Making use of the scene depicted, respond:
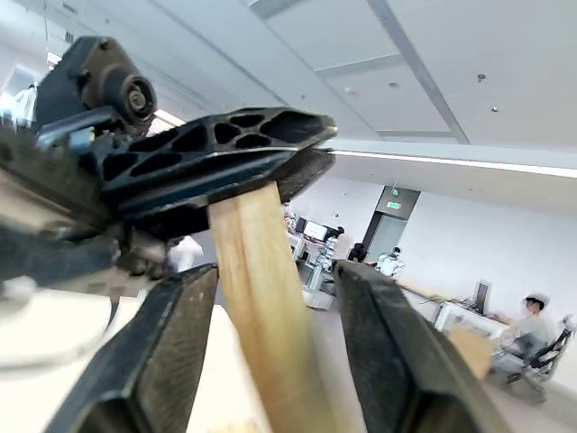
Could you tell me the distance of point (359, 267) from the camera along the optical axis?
8.3 centimetres

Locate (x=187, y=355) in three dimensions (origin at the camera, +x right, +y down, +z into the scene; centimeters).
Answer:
(-2.5, 3.0, 7.2)

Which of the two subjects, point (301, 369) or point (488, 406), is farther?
point (301, 369)

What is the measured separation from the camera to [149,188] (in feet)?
0.31

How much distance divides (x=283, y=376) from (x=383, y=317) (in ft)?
0.14

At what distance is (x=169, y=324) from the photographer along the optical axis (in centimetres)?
6.3

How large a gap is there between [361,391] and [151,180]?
89 mm

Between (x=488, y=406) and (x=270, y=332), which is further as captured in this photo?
(x=270, y=332)

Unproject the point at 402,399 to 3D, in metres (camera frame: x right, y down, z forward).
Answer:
(0.024, 0.031, 0.054)

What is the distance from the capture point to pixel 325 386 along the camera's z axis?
0.09 m

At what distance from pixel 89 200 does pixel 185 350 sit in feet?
0.19

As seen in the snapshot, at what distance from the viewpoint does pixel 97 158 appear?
100 millimetres

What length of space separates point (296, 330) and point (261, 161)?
2.26 inches

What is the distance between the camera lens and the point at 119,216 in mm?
97

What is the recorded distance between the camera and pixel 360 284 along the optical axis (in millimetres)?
74

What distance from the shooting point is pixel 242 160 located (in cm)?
9.2
